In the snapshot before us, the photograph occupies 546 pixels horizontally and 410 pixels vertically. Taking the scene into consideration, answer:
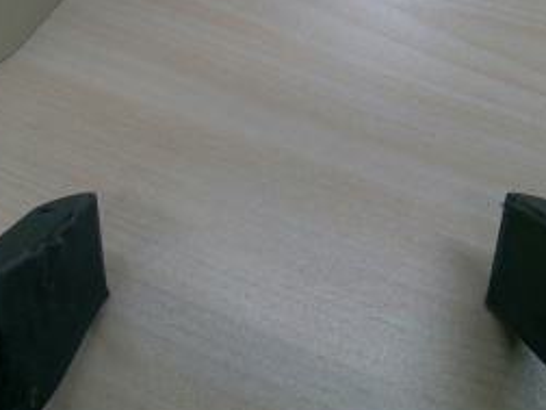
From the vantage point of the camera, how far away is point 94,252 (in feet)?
0.28

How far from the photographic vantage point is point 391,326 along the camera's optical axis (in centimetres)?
11.4

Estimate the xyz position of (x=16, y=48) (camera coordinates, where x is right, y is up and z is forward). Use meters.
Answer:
(-0.081, 0.049, 0.143)

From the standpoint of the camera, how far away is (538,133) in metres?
0.14

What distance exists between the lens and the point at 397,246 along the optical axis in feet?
0.40

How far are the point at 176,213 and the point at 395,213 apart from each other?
0.06 metres

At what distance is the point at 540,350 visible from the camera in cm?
8.5

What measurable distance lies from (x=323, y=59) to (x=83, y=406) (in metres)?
0.11

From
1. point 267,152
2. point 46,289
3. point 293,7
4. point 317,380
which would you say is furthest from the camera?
point 293,7

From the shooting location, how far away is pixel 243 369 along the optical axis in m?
0.11

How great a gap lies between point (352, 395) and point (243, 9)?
11.9cm

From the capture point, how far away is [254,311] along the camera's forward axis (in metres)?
0.11

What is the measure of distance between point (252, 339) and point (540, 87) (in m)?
0.11

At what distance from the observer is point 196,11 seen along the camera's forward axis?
0.15 m

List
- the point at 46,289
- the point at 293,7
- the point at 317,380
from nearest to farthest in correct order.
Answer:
the point at 46,289, the point at 317,380, the point at 293,7

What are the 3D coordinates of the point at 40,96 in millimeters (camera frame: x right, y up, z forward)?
(-70, 32, 136)

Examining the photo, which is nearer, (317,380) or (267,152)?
(317,380)

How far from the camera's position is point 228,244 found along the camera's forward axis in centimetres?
12.1

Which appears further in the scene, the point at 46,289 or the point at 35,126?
the point at 35,126

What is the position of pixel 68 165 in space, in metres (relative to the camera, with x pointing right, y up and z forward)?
(-0.057, 0.011, 0.128)

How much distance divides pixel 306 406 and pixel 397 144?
0.07 metres
